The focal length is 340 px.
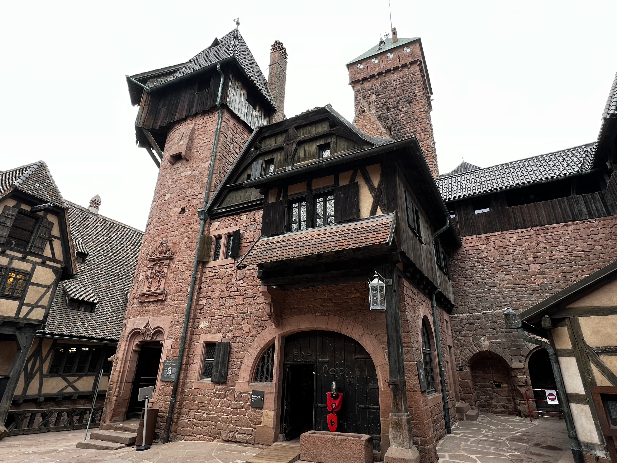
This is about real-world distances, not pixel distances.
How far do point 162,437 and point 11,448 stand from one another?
4.42 meters

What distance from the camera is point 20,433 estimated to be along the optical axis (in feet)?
44.6

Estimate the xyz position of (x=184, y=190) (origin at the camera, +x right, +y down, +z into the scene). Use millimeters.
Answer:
(-4388, -1514, 12379)

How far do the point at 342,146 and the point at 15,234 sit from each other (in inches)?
517

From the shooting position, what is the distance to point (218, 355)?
30.9ft

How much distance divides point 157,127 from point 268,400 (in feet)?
38.0

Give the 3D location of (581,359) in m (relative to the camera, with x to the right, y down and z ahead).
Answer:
(4.34, 2.01, 5.15)

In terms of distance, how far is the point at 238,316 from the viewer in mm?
9588

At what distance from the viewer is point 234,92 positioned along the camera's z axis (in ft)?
44.3

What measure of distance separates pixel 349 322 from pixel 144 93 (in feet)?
44.7

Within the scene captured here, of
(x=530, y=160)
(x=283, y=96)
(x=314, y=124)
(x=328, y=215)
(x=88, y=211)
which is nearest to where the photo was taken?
(x=328, y=215)

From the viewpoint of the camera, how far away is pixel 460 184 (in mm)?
14766

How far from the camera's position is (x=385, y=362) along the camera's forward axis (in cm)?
713

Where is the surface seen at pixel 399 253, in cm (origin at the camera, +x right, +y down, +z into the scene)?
(186, 44, 680)

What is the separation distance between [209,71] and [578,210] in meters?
15.1

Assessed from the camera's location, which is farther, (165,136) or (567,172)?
(165,136)

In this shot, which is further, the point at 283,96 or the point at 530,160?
the point at 283,96

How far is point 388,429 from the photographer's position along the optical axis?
6.77 metres

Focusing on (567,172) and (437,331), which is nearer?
(437,331)

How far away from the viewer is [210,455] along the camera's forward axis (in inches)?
300

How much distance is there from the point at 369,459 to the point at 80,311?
15.3 metres

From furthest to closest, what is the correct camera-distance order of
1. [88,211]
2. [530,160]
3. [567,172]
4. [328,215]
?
[88,211], [530,160], [567,172], [328,215]

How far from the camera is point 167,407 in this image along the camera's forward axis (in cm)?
953
